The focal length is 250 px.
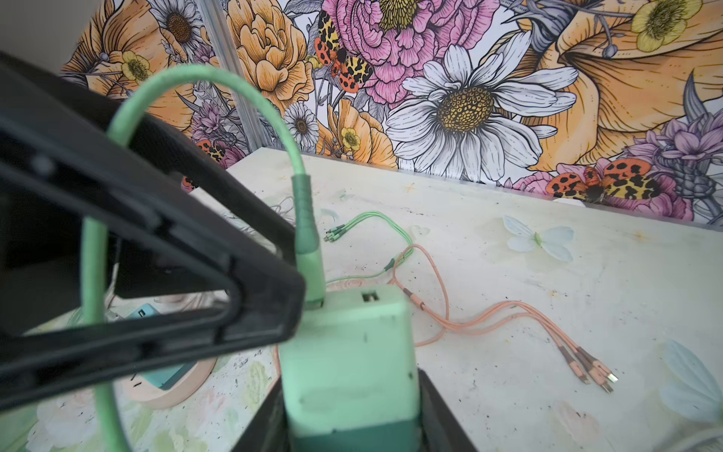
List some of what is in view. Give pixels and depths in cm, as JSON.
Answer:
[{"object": "mint-green charger block", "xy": [349, 353], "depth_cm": 7.1}]

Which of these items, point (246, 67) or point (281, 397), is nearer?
point (281, 397)

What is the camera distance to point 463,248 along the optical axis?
0.42 metres

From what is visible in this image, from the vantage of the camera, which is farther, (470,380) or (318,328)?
(470,380)

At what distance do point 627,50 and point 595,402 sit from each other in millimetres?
436

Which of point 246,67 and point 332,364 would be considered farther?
point 246,67

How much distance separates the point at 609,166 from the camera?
44.0 cm

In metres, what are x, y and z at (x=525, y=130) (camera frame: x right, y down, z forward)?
(0.318, -0.190, 0.468)

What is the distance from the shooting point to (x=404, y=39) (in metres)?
0.48

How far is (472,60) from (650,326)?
0.45m

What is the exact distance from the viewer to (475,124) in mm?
507

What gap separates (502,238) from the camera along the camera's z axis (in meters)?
0.42

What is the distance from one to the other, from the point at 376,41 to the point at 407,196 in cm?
29.8

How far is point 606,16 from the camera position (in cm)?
34.7

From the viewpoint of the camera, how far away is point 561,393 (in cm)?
26.6

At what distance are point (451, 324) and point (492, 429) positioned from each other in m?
0.11

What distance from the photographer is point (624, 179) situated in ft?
1.45

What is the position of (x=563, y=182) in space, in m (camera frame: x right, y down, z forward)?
(0.407, -0.104, 0.490)
